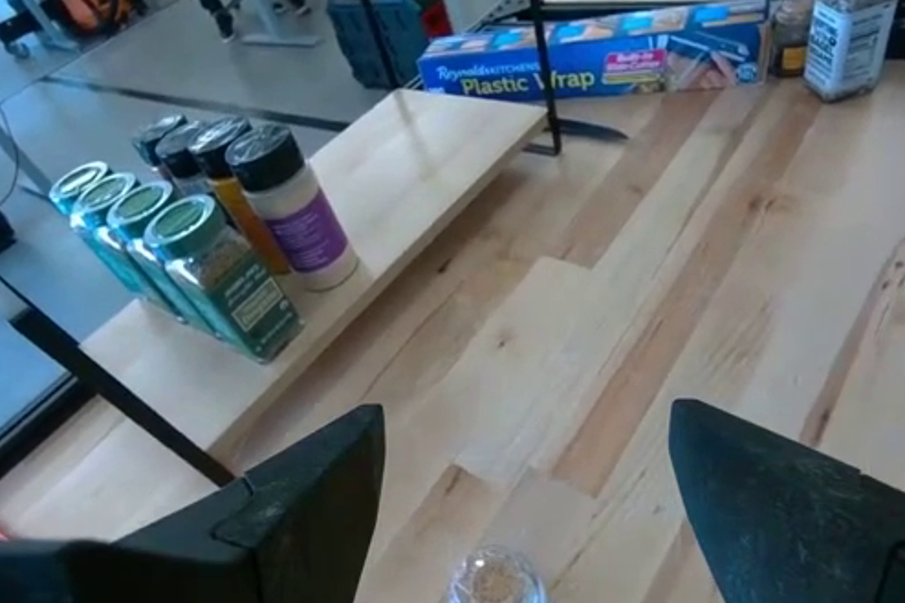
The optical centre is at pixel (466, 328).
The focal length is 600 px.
Tell me the coordinates of the spice jar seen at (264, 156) in the camera's frame of reference, where the axes are x right, y up, z backward, in cm.
-12.3, 10.4, -36.1
What would the coordinates of the purple label be in the camera's reference frame (x right, y up, z backward), in cm?
-10.6, 6.4, -39.9
